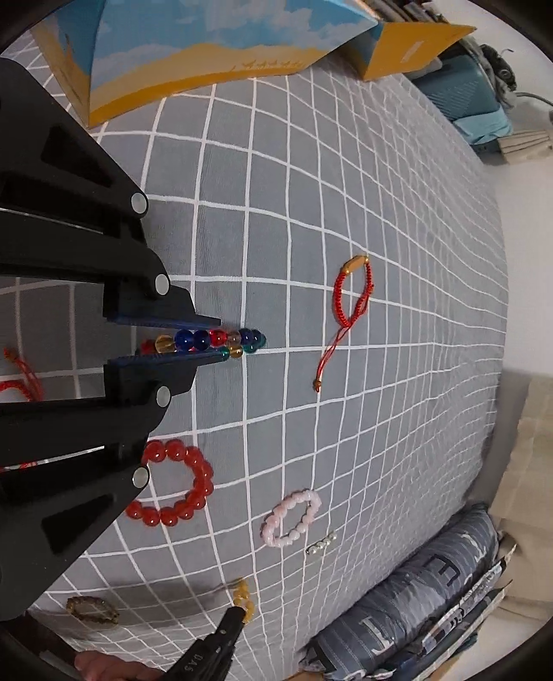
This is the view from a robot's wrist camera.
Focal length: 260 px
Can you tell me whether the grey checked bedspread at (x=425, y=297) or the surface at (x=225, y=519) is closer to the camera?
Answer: the surface at (x=225, y=519)
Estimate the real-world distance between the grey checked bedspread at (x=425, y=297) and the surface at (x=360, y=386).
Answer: 0.209 m
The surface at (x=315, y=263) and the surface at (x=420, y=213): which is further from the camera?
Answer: the surface at (x=420, y=213)
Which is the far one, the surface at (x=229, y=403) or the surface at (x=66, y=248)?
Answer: the surface at (x=229, y=403)
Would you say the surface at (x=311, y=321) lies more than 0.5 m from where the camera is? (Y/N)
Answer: N
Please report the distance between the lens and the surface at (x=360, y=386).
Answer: 0.261 m
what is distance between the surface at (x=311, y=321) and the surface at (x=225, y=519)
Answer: 0.180 m
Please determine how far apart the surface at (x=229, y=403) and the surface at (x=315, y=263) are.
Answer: 0.127 m
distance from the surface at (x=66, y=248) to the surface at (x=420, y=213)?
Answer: 0.453 m
